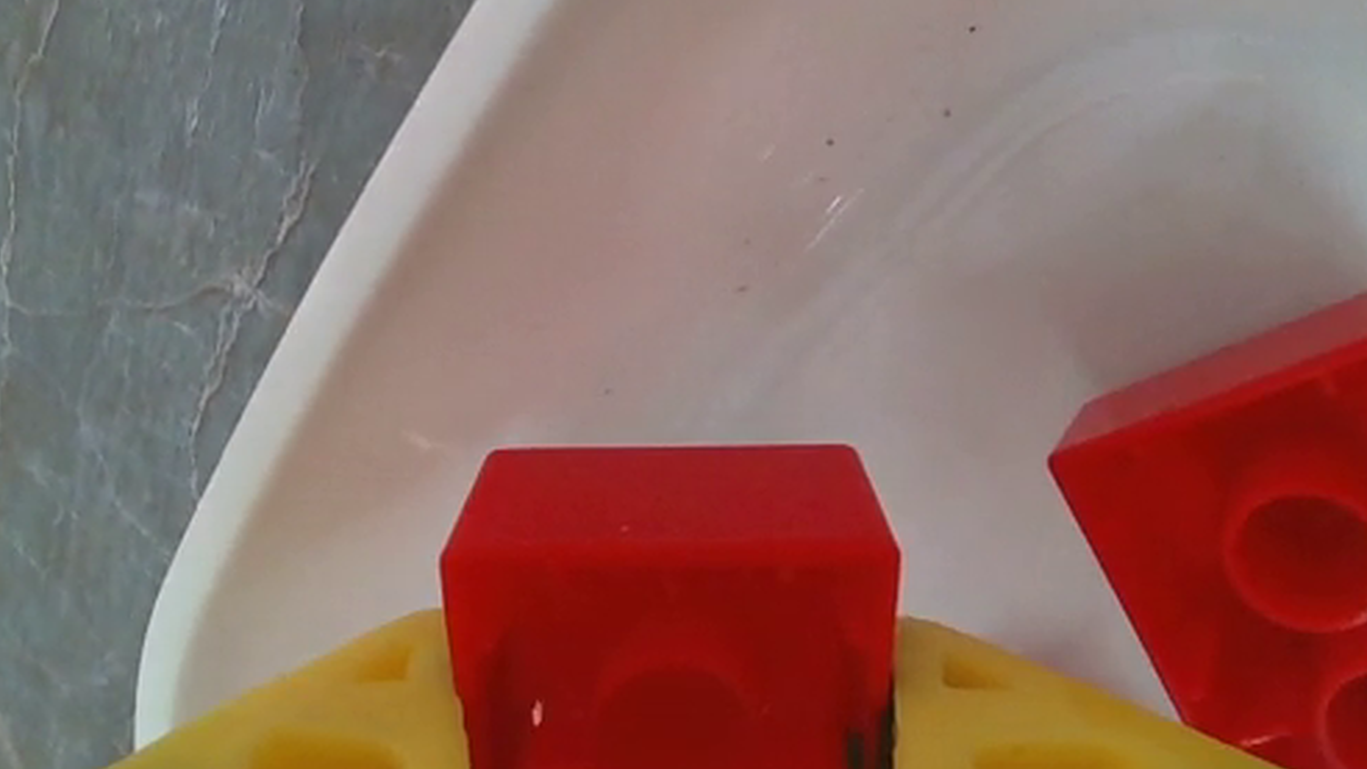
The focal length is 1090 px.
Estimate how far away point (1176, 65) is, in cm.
10.2
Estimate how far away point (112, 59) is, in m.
0.198
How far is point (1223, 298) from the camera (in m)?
0.107
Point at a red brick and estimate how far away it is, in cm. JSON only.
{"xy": [665, 570], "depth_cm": 7.5}
